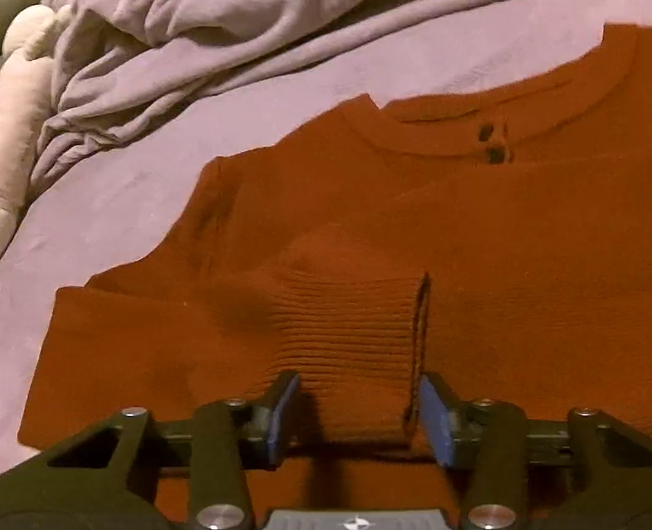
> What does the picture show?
A rust-coloured knit top with a folded sleeve lies on a pale purple sheet, with your gripper's jaws in front of it and a crumpled blanket behind.
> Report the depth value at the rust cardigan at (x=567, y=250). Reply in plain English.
The rust cardigan at (x=567, y=250) appears at a camera distance of 155 mm.
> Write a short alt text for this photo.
Folded knit top on a bed
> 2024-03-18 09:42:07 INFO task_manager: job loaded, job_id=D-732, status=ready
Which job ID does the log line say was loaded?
The loaded job ID is D-732.
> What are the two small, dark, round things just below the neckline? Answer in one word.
Buttons
